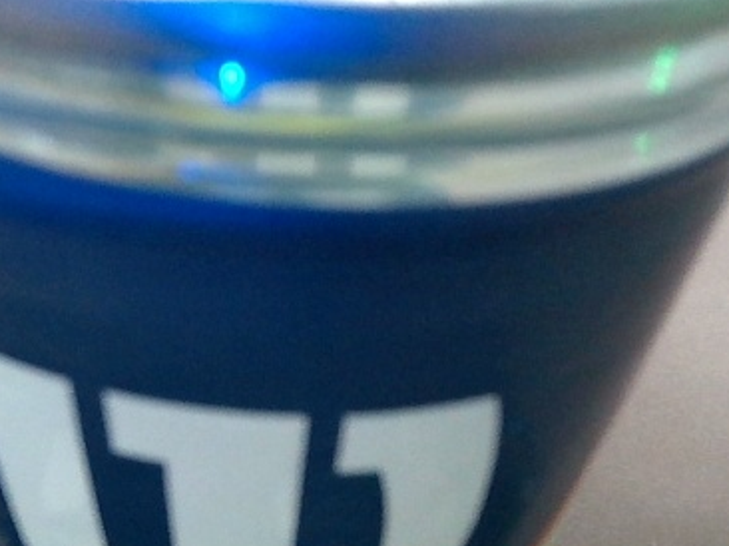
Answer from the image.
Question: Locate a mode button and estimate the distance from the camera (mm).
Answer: I can't tell, because I don't see any mode button.

Question: Based on this photo, what's the distance between the point at [496, 349] and the point at [419, 50]? Tell me briefly.
Answer: My estimate is 109 mm.

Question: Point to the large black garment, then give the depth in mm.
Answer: I can't find the large black garment in this picture.

Question: How far off is the can seen at [240, 321] from whoever took this picture? Tell me briefly.
Answer: Close to 145 mm.

